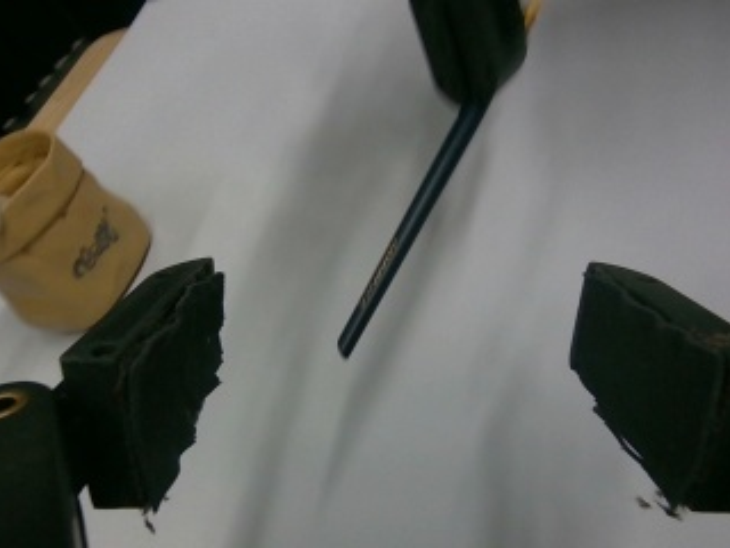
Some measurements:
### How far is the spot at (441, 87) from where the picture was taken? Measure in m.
It's roughly 0.175 m from the lens.

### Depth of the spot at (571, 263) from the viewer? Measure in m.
0.199 m from the camera.

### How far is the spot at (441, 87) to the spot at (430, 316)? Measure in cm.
I get 8.8 cm.

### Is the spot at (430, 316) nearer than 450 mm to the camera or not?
Yep

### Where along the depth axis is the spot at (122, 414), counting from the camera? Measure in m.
0.066 m.

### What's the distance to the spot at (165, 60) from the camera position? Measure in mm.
It's about 431 mm away.

